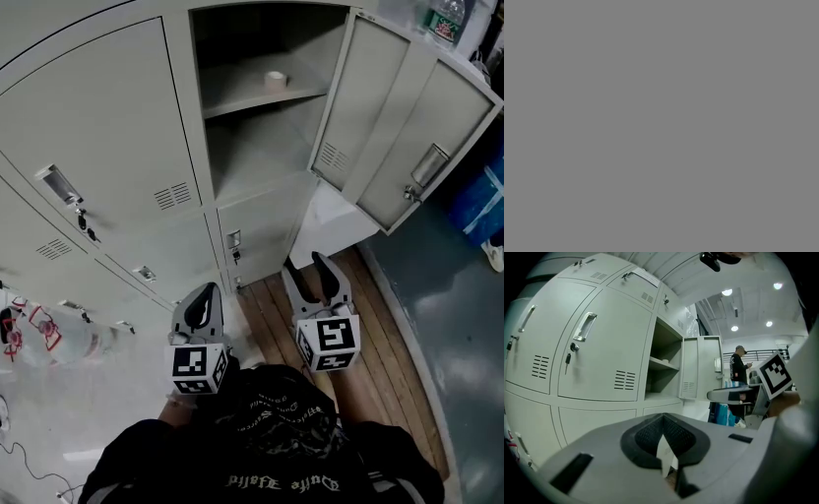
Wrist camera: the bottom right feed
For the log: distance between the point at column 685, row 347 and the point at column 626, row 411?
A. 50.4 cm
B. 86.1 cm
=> A
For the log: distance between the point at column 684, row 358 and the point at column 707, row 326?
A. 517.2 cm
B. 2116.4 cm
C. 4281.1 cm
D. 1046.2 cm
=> A
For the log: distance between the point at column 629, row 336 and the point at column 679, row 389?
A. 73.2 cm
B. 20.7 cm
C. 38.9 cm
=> C
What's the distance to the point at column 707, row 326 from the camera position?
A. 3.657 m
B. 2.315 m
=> A
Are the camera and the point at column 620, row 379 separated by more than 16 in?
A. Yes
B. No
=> B
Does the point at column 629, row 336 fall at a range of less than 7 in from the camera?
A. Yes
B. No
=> B
